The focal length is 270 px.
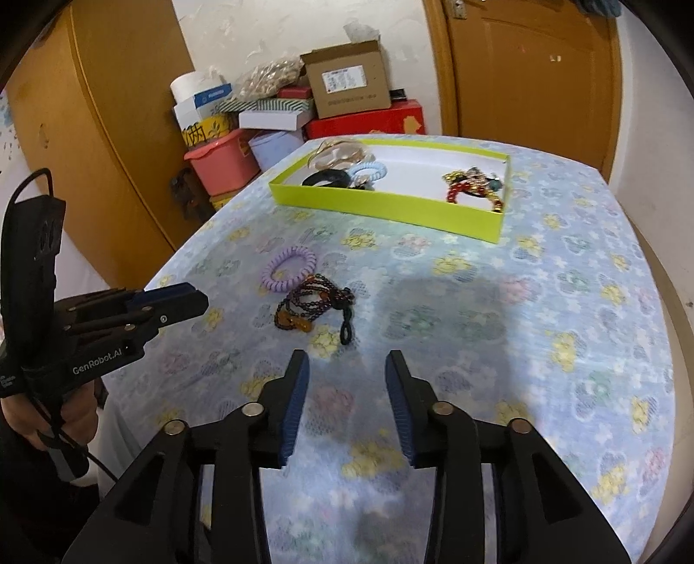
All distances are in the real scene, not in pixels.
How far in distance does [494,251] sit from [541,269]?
0.047 meters

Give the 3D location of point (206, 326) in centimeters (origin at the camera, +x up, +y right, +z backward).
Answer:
(-3.2, -12.7, -22.0)

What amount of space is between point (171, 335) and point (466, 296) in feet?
0.880

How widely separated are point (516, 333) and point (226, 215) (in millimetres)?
386

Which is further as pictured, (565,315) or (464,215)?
(464,215)

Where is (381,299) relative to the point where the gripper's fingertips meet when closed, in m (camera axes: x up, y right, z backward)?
(0.031, 0.026, -0.070)

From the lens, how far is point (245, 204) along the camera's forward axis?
0.368 meters

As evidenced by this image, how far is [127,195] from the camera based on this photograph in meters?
0.581

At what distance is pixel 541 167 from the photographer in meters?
0.285

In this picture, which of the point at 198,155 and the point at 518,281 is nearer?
the point at 518,281

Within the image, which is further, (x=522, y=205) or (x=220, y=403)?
(x=522, y=205)

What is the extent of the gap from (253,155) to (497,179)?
34.38 inches

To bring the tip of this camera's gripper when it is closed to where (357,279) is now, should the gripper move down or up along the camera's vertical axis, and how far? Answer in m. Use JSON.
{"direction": "up", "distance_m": 0.046}

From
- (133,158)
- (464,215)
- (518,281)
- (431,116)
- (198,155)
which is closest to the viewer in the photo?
(518,281)

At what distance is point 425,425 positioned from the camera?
0.072 m

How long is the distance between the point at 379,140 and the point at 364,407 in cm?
35.3

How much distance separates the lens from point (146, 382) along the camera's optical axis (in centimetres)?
19.0

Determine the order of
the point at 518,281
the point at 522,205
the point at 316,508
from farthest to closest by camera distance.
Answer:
the point at 522,205, the point at 518,281, the point at 316,508

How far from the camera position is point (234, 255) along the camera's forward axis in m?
0.283

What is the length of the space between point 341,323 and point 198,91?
1005mm

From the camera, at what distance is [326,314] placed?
200mm

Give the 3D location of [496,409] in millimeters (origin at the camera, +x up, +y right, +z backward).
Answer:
(-69, 89, -127)

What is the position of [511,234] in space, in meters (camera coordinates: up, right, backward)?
(0.053, 0.156, -0.213)

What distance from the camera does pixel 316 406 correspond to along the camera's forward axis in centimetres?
15.5

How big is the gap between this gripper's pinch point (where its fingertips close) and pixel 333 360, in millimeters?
46

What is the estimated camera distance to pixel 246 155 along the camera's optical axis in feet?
2.703

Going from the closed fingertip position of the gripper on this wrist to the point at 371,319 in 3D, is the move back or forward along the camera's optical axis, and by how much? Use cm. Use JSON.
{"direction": "forward", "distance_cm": 6.0}
